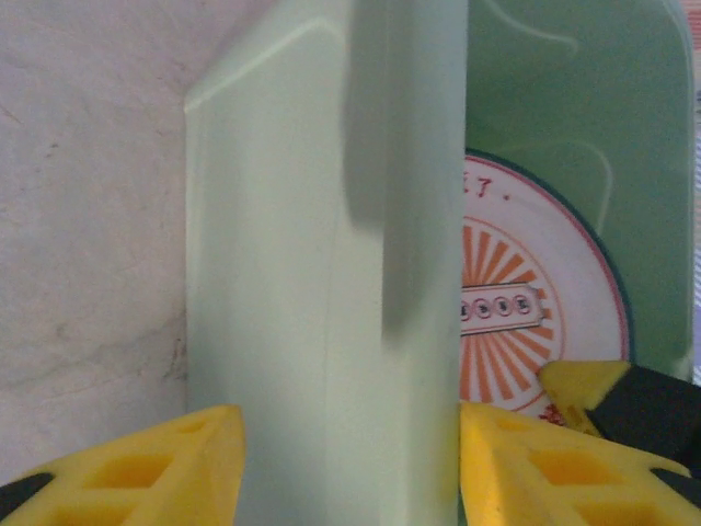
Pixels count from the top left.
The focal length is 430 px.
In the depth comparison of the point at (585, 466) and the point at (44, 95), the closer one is the point at (585, 466).
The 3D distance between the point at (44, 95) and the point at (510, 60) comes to 236 mm.
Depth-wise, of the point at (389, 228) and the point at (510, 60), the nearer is the point at (389, 228).
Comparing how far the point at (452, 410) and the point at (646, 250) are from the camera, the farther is the point at (646, 250).
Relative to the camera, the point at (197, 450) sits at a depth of 69 mm.
